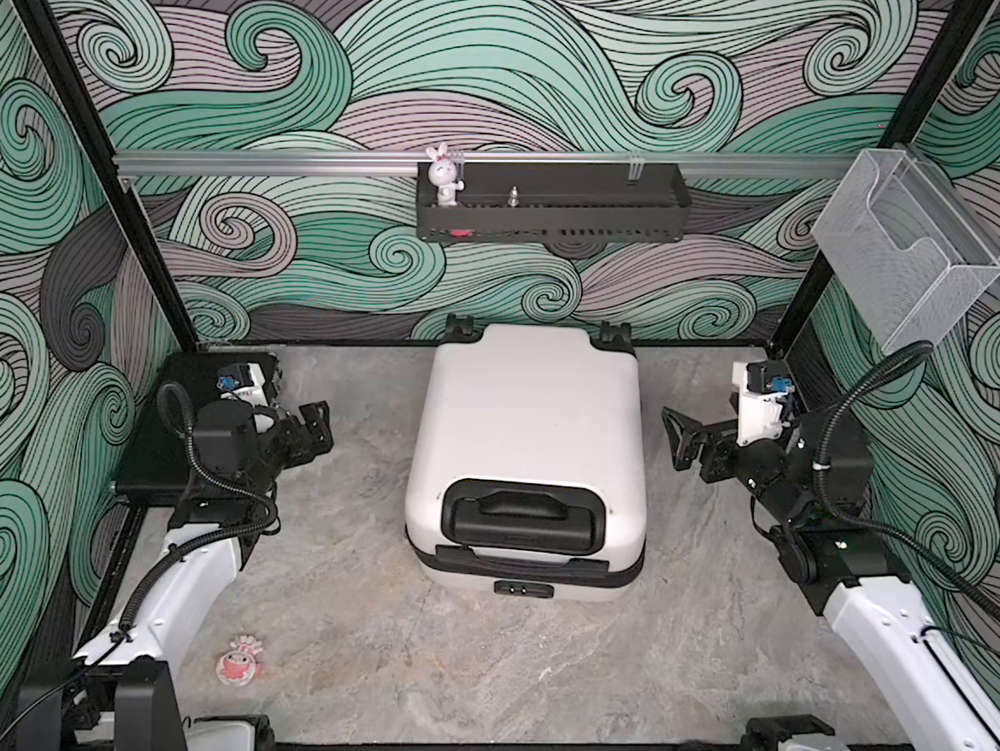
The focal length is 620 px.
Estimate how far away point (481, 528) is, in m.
0.759
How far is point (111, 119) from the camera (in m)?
0.934
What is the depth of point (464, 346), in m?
0.947
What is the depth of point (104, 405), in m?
0.986
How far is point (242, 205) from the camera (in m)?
1.048
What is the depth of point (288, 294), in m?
1.153
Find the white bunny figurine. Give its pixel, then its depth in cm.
(442, 171), 89.4 cm
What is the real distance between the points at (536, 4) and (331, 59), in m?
0.290
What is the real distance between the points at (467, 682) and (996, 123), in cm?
98.9
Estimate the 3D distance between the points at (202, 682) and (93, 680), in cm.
44.7
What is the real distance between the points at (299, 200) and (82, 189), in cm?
31.9
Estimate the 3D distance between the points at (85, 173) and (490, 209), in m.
0.617
